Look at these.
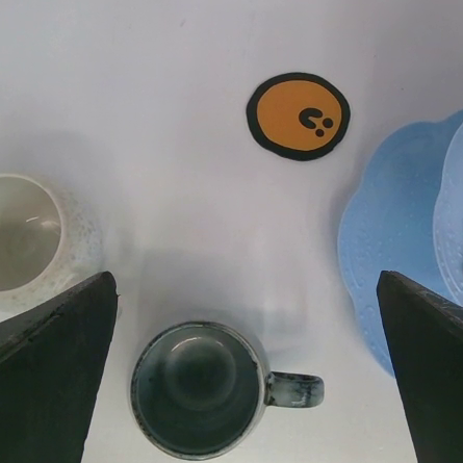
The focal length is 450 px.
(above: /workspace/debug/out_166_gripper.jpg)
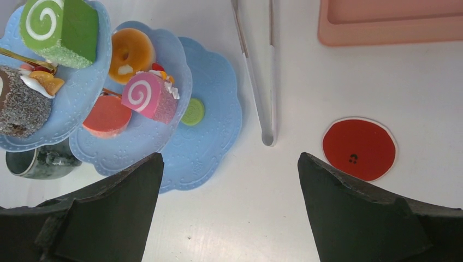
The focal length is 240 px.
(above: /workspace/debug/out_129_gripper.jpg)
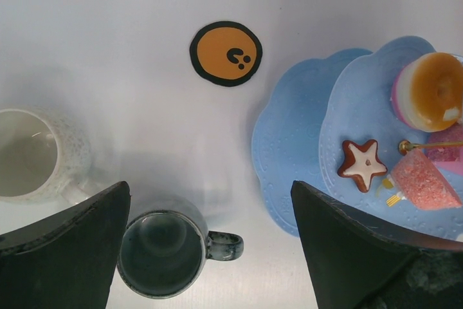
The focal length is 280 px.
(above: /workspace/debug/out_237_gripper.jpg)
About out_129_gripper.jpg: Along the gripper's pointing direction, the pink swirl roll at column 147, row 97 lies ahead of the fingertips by 108 mm.
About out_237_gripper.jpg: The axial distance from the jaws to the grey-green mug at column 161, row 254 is 34 mm.
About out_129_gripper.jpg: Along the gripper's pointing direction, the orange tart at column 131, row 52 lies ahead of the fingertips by 170 mm.
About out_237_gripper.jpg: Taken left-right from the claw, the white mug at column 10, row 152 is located 204 mm to the left.
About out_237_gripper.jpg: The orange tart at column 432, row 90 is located 219 mm from the end effector's fingertips.
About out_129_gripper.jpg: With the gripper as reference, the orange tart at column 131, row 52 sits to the left.
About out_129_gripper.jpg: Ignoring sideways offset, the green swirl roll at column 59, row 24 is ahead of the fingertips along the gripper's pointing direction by 95 mm.
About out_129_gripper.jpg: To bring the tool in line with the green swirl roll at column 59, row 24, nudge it left.
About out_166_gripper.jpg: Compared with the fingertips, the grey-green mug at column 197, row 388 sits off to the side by 39 mm to the left.
